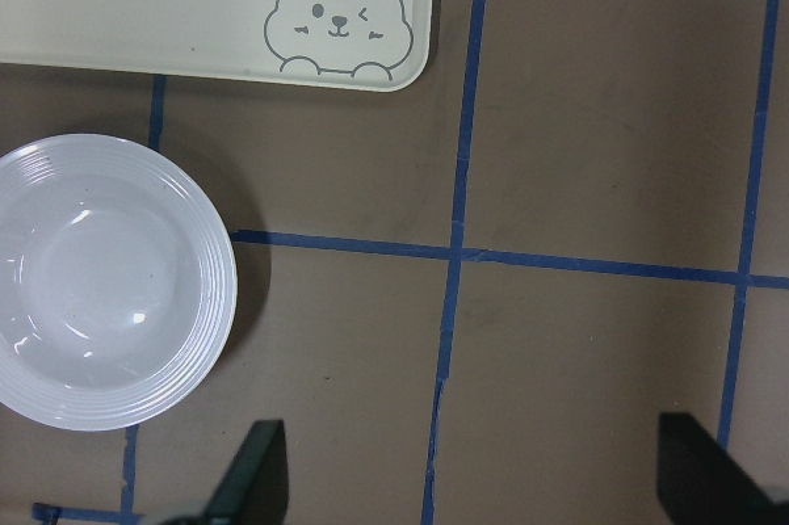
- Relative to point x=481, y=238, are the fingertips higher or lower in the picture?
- Lower
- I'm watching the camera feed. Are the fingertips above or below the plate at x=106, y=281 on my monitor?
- Below
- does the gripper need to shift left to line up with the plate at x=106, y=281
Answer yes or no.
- Yes
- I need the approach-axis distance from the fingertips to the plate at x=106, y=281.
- Approximately 31.7 centimeters
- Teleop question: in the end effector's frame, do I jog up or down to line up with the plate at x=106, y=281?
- Down
